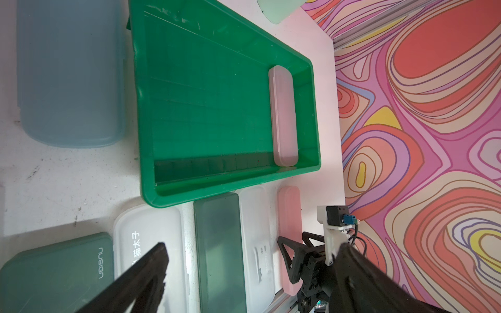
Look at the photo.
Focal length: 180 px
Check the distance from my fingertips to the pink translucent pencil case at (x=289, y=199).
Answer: about 12.6 inches
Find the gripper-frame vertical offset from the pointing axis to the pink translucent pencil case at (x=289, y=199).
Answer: down by 7.1 inches
